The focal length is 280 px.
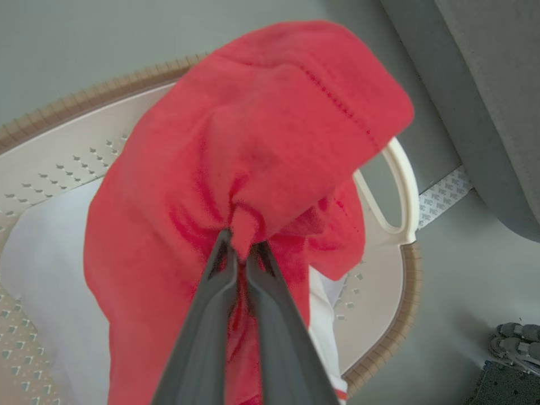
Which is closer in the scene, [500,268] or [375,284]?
[375,284]

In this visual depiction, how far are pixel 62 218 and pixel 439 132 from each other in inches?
19.09

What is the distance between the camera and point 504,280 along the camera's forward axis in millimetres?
441

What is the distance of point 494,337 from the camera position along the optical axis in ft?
1.368

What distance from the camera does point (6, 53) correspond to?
25.5 cm

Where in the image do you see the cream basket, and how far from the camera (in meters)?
(17, 152), 0.147 meters

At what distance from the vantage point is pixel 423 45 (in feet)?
1.105

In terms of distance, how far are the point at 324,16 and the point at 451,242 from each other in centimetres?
36.6

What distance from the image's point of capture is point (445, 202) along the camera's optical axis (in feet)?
1.367

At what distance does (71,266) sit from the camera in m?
0.208

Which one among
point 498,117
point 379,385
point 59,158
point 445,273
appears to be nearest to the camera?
point 59,158

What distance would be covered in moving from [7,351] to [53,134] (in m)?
0.161

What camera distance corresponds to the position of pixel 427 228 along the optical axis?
0.407m

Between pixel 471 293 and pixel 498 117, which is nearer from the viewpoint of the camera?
pixel 498 117

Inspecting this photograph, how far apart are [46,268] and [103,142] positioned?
11.5cm

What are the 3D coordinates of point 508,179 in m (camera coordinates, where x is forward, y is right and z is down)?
(0.331, 0.266, -0.025)

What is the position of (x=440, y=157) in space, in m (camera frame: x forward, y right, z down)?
(0.422, 0.243, -0.064)

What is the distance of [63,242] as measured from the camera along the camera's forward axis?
0.205 metres

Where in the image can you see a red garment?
(247, 146)
